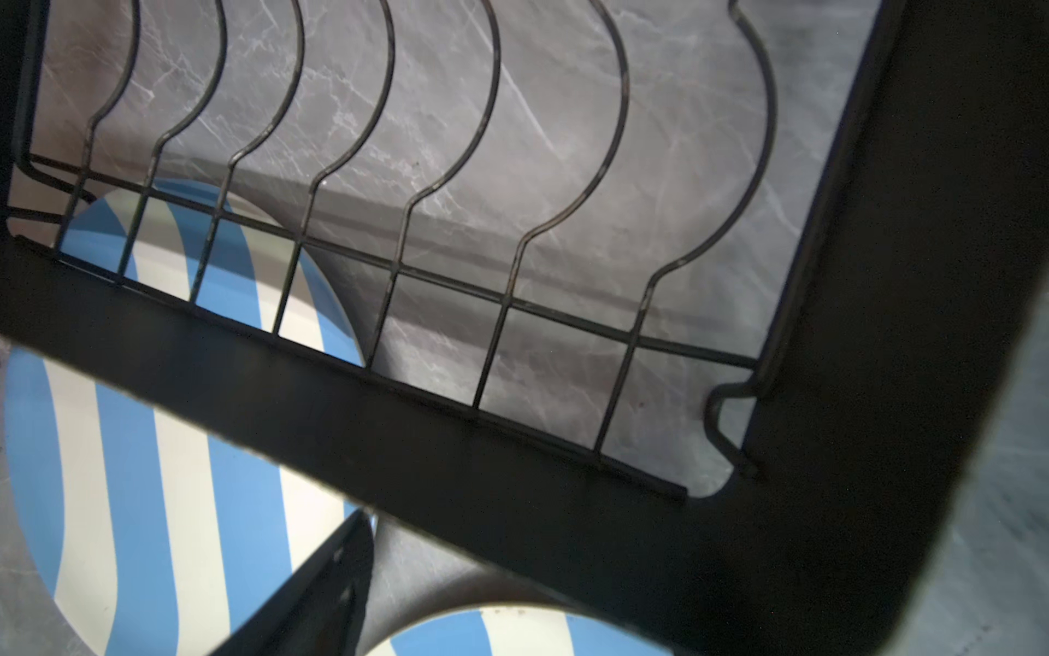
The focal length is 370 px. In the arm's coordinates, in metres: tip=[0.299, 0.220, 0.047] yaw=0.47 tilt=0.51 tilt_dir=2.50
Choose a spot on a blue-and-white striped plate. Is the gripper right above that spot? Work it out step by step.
Blue-and-white striped plate: at (169, 527)
Where the gripper would land: (539, 474)
Gap right in the image ≈ -0.175 m
Gap up in the image ≈ -0.042 m
Image right, in the arm's axes = (cos(yaw), sin(yaw)) = (cos(0.47), sin(0.47)) = (0.892, 0.453)
Image up, in the arm's axes = (-sin(yaw), cos(yaw)) = (-0.453, 0.892)
Move = gap right × image right + gap up × image up = -0.175 × (0.892, 0.453) + (-0.042) × (-0.453, 0.892) = (-0.137, -0.117) m
Target = tip + move = (0.299, 0.220) + (-0.137, -0.117) = (0.162, 0.103) m
Distance to move = √((-0.137)² + (-0.117)²) = 0.180 m
Lined up (within 0.02 m)? 0.180 ≥ 0.02, so no
